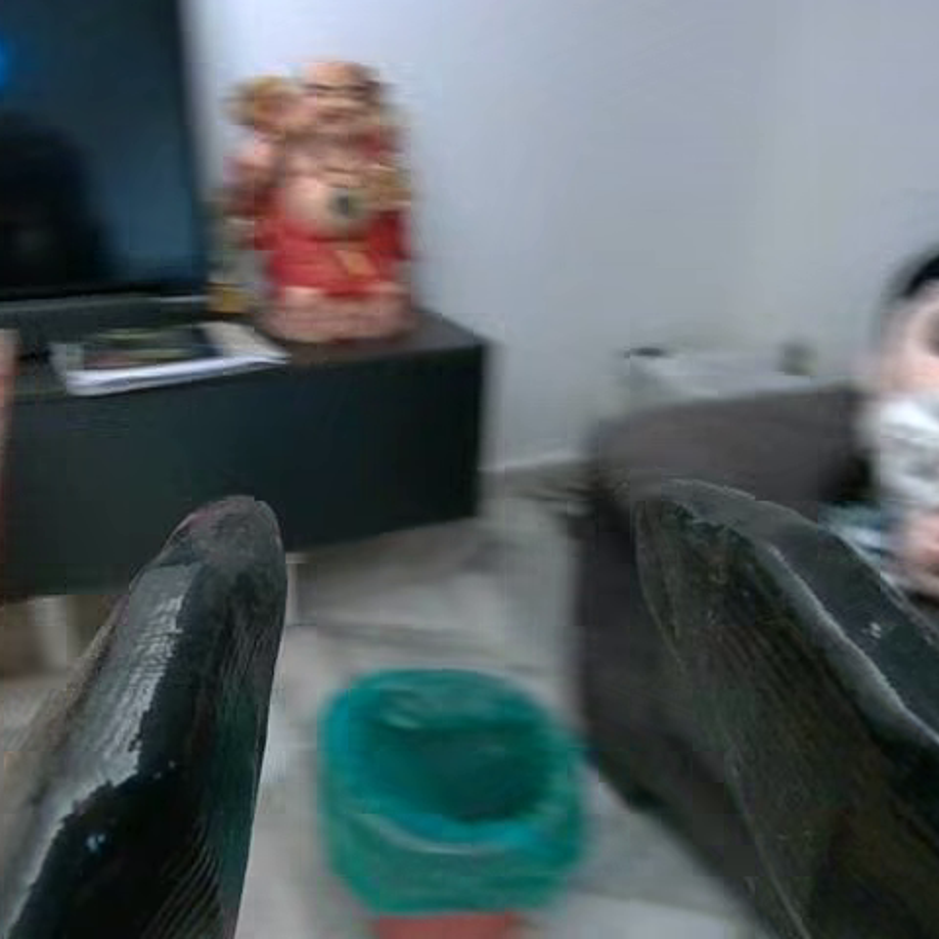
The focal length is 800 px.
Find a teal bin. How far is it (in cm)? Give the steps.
Pixel: (448, 781)
Opposite edges: (317, 803), (585, 803)
Size in pixels = 585 − 317 = 268 px
Actual size ≈ 30.2 cm
Depth = focal length × actual size ÷ size in pixels = 800 × 30.2 ÷ 268 = 90.1 cm
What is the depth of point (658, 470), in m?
0.893
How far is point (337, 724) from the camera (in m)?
0.908
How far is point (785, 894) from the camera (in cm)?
7.3
